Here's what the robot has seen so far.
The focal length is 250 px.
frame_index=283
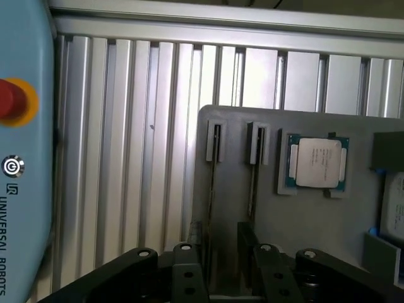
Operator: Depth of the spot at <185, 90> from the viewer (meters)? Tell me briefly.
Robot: Close to 0.234m.
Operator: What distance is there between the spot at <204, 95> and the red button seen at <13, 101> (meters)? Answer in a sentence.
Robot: I'd say 0.149m.
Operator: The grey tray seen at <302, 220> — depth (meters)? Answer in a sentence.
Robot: It's 0.228m away.
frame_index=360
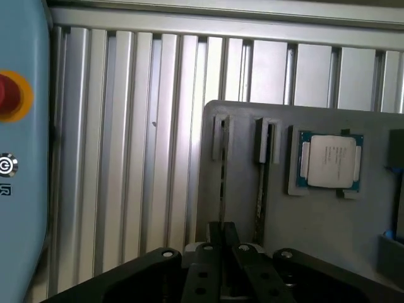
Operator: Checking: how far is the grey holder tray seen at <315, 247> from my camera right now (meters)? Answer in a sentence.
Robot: The grey holder tray seen at <315, 247> sits about 0.216m away.
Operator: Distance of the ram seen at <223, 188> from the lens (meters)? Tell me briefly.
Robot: Around 0.215m.
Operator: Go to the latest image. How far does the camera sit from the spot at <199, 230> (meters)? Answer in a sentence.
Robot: I'd estimate 0.218m.
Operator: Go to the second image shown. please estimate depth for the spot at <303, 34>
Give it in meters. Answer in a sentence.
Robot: I'd estimate 0.219m.
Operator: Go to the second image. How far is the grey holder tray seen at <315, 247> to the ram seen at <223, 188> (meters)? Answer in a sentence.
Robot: They're about 0.097m apart.
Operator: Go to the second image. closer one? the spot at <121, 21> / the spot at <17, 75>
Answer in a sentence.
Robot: That would be the spot at <17, 75>.
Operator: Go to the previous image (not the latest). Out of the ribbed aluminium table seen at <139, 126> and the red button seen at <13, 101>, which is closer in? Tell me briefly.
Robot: The red button.
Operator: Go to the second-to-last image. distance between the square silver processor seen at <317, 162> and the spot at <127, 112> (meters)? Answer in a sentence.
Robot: They're about 0.177m apart.
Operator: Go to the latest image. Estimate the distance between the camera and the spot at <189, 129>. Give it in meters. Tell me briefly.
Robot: Close to 0.222m.
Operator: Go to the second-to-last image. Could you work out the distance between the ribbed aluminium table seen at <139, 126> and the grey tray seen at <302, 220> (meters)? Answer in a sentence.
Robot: It comes to 0.175m.
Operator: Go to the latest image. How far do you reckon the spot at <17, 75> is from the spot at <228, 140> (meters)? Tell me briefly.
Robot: About 0.159m apart.
